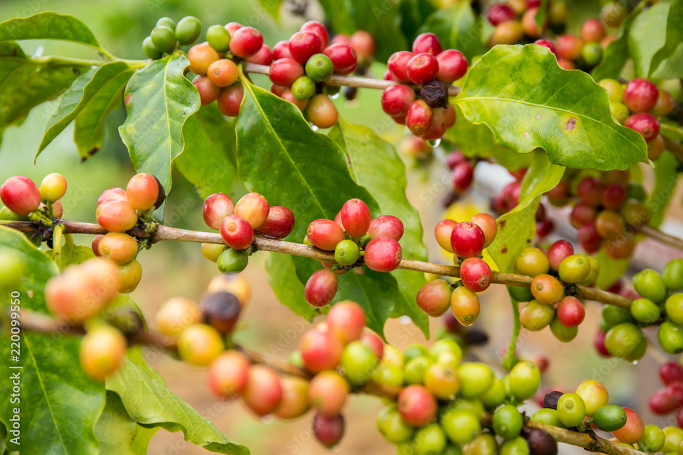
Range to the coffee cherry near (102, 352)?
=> around 196 mm
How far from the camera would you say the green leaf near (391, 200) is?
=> around 353 mm
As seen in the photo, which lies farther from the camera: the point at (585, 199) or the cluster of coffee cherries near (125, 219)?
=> the point at (585, 199)
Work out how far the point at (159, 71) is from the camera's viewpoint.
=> around 321 mm
